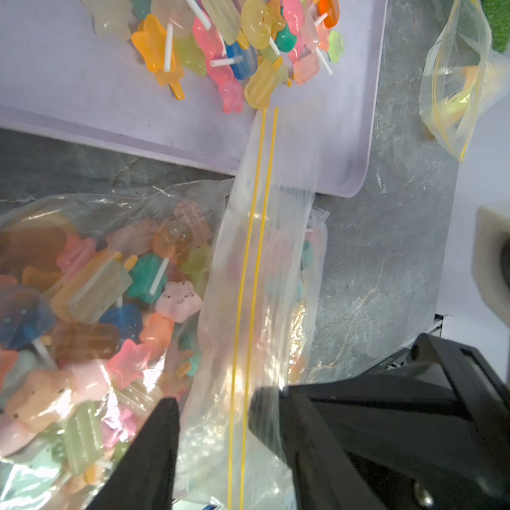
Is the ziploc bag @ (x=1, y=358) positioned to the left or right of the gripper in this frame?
Should be left.
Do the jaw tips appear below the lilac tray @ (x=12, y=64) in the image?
Yes.
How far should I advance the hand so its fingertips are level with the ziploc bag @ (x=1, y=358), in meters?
I'd say 0.013 m.
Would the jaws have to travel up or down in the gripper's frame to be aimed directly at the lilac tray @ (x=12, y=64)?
It's up.
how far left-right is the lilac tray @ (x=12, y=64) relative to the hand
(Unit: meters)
0.080 m left, roughly.
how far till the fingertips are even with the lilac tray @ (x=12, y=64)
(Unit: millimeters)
The lilac tray @ (x=12, y=64): 64 mm.
